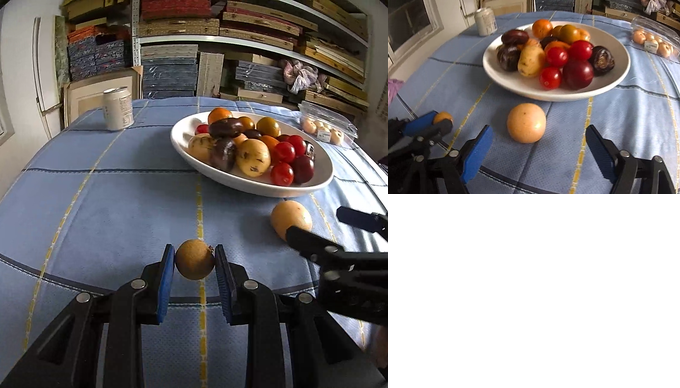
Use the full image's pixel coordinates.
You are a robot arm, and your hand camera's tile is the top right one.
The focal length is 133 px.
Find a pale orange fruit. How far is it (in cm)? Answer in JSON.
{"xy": [526, 125], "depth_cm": 12.4}
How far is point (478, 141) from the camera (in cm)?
8.6
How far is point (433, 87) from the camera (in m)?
0.227
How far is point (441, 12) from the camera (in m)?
0.852
